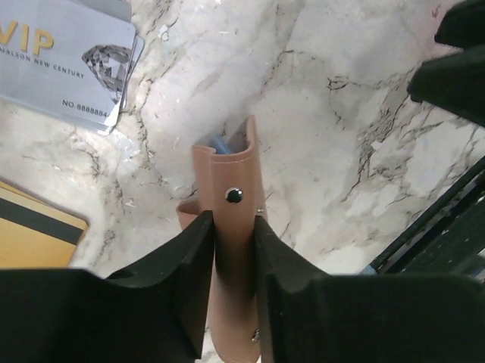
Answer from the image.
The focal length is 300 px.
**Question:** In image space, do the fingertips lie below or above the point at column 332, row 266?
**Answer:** Above

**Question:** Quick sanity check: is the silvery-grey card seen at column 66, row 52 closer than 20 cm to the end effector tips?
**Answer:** Yes

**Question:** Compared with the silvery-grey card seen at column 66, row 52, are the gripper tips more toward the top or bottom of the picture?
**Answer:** Bottom

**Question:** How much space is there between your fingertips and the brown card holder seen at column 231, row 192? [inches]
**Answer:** Roughly 1.4 in

